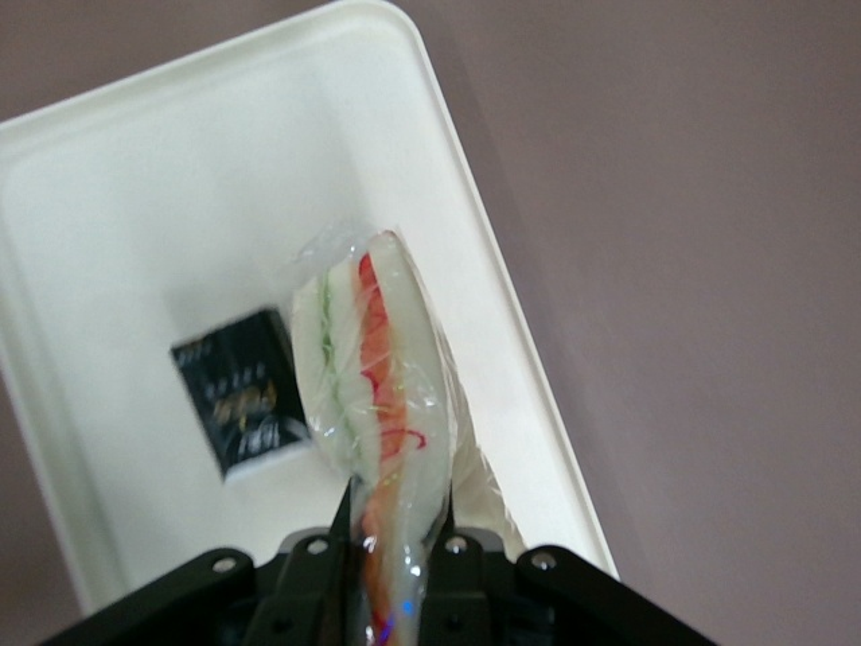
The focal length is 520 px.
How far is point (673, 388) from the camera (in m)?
0.284
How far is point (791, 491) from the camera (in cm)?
28.3
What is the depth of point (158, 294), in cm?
28.6
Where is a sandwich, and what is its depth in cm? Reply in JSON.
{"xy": [374, 364], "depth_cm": 13.8}
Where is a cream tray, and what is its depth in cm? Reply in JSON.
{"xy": [162, 202], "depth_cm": 28.8}
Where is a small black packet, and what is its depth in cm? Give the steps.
Location: (244, 390)
Edge pixels: (222, 327), (276, 454)
Apparent size = √((276 - 222)² + (454 - 327)²) = 138 px
Physical size ≈ 6.9 cm
Distance = focal length × physical size / apparent size = 520 × 6.9 / 138 = 26.0 cm
